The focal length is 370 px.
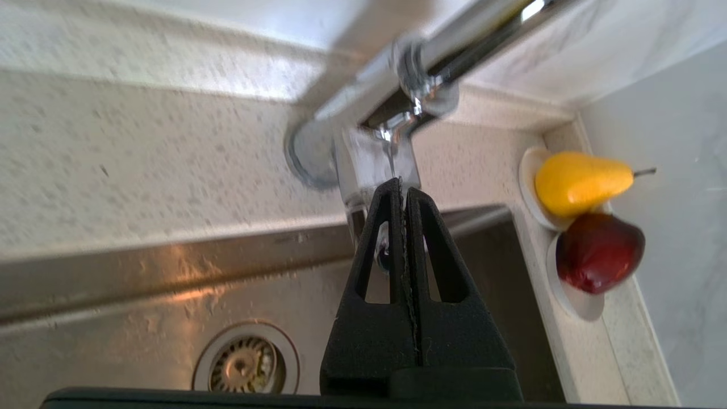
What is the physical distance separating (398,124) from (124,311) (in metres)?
0.327

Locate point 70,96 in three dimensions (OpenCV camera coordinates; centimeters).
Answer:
(-14.9, -5.6, 18.8)

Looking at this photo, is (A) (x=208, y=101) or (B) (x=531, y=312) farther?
(B) (x=531, y=312)

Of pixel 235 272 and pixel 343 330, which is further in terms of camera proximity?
pixel 235 272

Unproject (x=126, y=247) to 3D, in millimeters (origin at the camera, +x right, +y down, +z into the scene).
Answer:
(-123, 22, 192)

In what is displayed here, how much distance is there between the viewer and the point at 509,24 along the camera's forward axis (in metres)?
0.166

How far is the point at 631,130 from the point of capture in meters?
0.456

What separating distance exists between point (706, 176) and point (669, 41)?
0.157 meters

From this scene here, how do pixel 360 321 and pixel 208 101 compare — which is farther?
pixel 208 101

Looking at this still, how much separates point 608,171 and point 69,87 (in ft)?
1.538

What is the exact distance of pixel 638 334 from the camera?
44.8 cm

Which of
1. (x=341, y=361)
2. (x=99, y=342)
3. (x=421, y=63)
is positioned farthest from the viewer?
(x=99, y=342)

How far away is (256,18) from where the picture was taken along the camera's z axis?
0.685ft

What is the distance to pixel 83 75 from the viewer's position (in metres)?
0.195

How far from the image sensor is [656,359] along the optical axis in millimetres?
436

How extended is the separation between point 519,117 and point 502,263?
0.183 m

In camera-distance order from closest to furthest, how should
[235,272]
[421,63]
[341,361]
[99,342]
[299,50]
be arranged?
[341,361], [421,63], [299,50], [99,342], [235,272]

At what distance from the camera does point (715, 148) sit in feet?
1.301

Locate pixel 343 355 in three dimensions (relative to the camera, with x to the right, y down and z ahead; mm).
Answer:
(-3, 30, 73)

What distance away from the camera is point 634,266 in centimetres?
38.5

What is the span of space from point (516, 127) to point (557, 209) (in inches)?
4.87

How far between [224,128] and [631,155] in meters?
0.484

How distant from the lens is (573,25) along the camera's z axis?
318 mm
